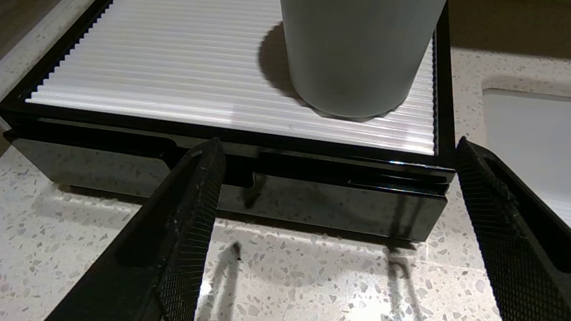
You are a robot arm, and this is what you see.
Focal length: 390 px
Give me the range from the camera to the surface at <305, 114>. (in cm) approximately 17.8 cm
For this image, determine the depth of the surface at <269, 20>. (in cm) approximately 22.4 cm
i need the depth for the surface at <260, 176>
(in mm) approximately 175 mm
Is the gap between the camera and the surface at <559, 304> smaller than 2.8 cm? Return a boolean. false
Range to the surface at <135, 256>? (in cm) approximately 7.6 cm
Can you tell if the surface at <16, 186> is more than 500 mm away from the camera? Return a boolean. false
